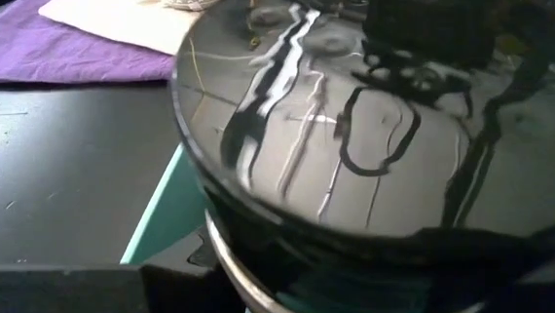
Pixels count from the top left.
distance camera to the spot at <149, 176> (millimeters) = 218
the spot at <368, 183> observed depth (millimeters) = 54
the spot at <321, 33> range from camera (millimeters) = 78
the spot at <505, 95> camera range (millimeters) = 66
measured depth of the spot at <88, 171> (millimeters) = 220
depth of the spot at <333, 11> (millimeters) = 83
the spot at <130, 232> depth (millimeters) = 191
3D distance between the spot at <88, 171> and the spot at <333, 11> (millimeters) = 206
